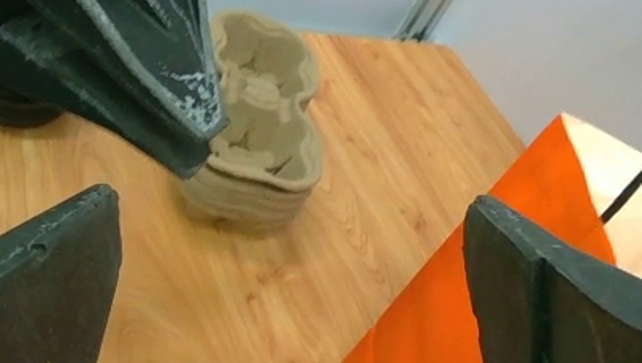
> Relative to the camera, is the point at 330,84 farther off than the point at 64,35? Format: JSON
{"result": true}
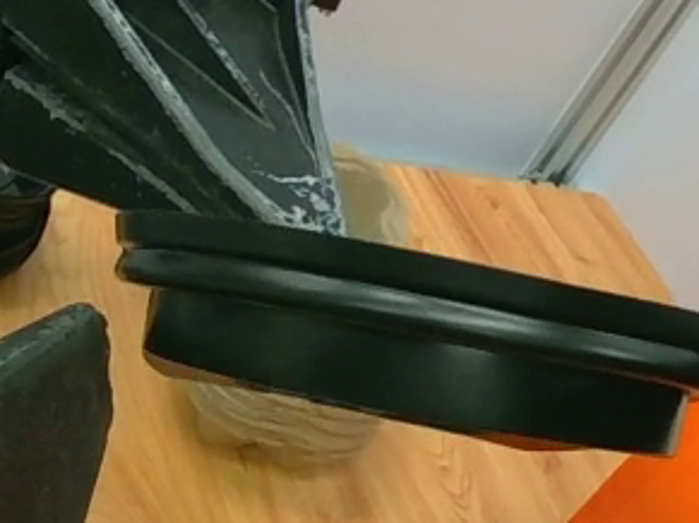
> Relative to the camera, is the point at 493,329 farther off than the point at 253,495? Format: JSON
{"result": false}
